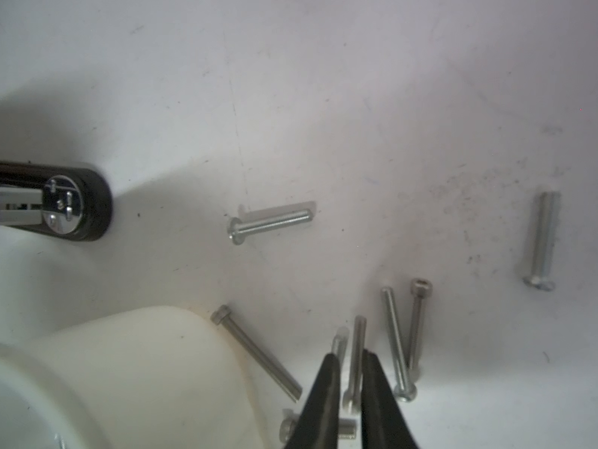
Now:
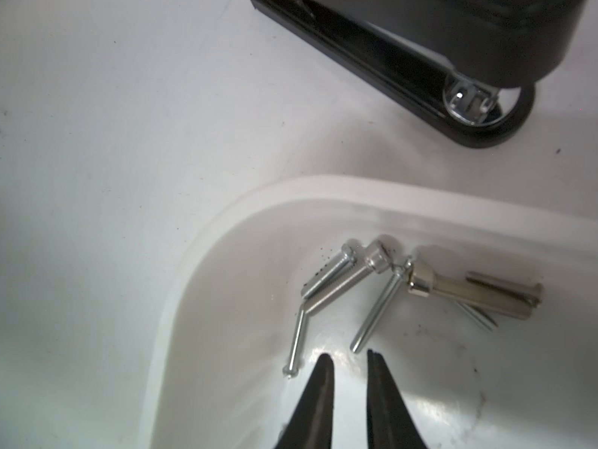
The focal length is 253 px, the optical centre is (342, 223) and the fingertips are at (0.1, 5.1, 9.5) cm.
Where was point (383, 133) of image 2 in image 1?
[50, 254]
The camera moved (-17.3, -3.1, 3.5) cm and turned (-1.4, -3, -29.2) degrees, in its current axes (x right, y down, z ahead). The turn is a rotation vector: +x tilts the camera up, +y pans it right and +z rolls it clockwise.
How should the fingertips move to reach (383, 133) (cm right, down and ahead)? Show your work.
Match in image 1: (50, 254)
Lens distortion: small
With the camera's turn undone = (50, 254) rotated by (1.4, 3, 29.2) degrees = (100, 111)
Parallax in x = 100 − 383 = -283 px
Pixels from centre = 100 − 342 = -242 px
Depth = (focal length × move right − pixels from centre × move ahead) ÷ parallax = (253 × (-17.3) − (-242) × 3.5) ÷ (-283) = (-4376.9 − (-847)) ÷ (-283) = -3529.9 ÷ (-283) = 12.5 cm
Right of the camera ≈ 2.0 cm
Down from the camera ≈ -4.2 cm
From the fingertips = (right, down, depth) − fingertips = (2.0, -4.2, 12.5) − (0.1, 5.1, 9.5) = (1.9, -9.3, 3.0) cm
Between the fingers? no
